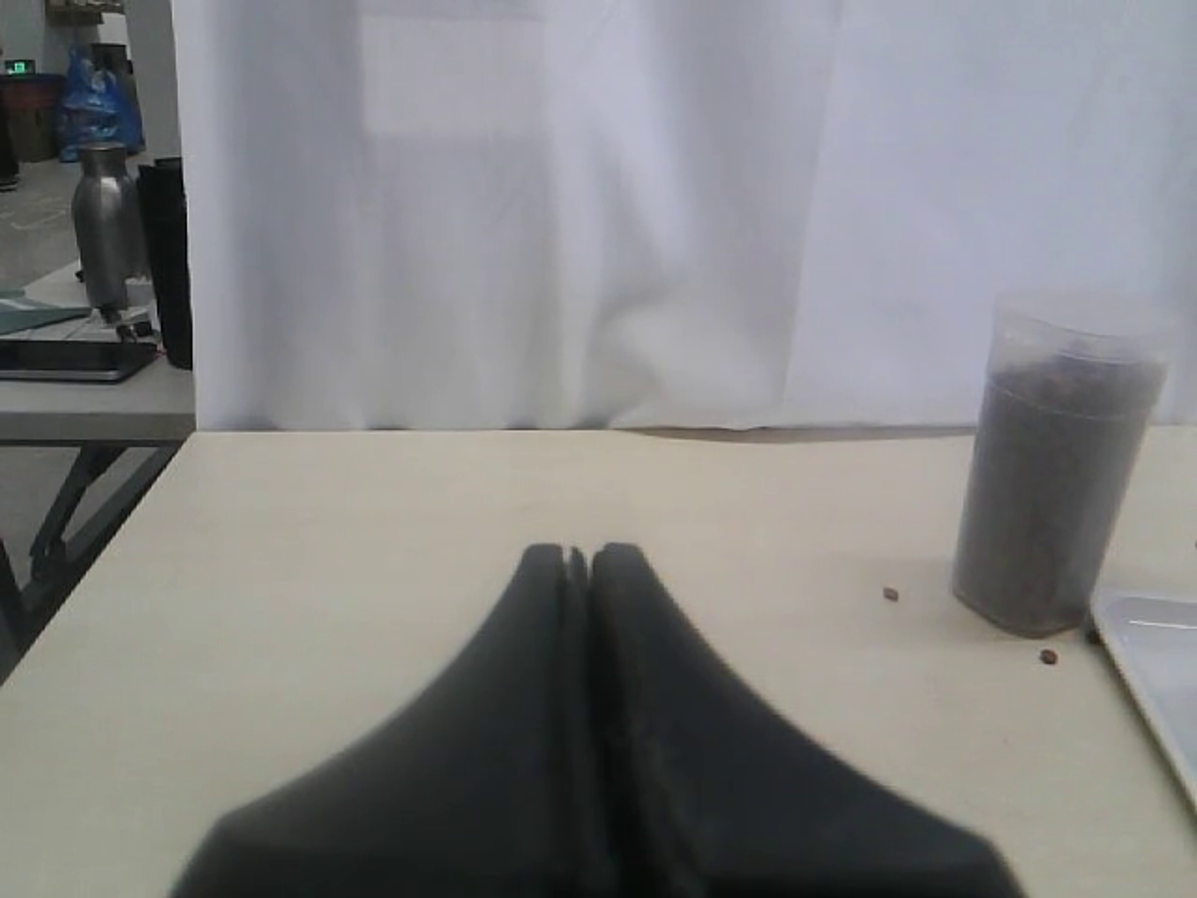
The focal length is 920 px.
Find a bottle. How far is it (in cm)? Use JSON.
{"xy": [105, 225], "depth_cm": 103.5}
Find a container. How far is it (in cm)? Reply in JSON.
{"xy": [1052, 470], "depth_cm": 46.8}
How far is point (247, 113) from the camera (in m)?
0.643
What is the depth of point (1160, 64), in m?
0.666
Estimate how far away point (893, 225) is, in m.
0.687
